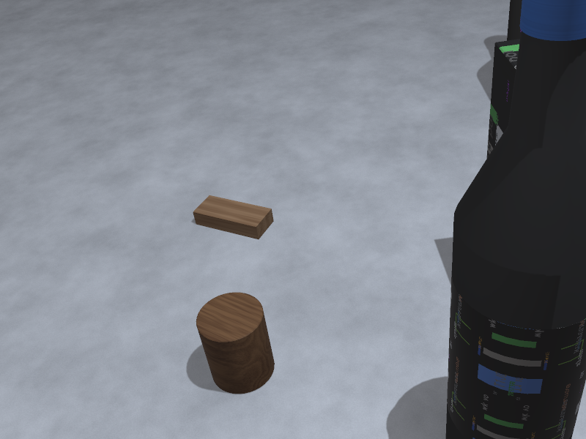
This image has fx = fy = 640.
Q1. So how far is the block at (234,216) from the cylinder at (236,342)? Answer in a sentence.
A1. The block at (234,216) and the cylinder at (236,342) sit about 20.6 cm from each other.

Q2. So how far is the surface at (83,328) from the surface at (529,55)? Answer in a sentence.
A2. The surface at (83,328) and the surface at (529,55) sit about 44.0 cm from each other.

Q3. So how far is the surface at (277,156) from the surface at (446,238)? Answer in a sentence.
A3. The surface at (277,156) and the surface at (446,238) sit about 23.7 cm from each other.

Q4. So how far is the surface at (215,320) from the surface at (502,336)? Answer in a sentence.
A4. The surface at (215,320) and the surface at (502,336) sit about 21.7 cm from each other.

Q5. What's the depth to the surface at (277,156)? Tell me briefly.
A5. The depth at the surface at (277,156) is 74.4 cm.

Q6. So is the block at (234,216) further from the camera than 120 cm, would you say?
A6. No

